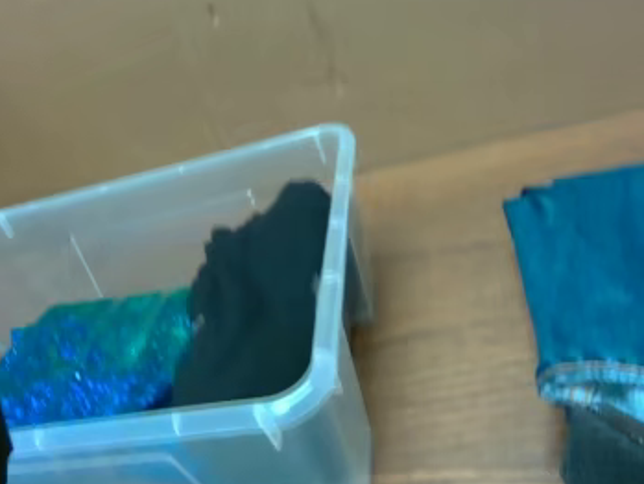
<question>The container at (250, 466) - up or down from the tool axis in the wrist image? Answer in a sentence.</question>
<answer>Shift down.</answer>
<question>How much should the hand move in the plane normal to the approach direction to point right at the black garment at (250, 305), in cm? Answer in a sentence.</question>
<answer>It's 2.5 cm left and 15.5 cm down in the gripper's frame.</answer>
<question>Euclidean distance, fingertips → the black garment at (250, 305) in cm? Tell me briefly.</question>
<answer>Around 31.6 cm, I'd say.</answer>
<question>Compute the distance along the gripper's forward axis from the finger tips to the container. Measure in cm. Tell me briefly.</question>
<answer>14.9 cm forward.</answer>
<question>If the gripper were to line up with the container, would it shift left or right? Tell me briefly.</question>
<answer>Left.</answer>
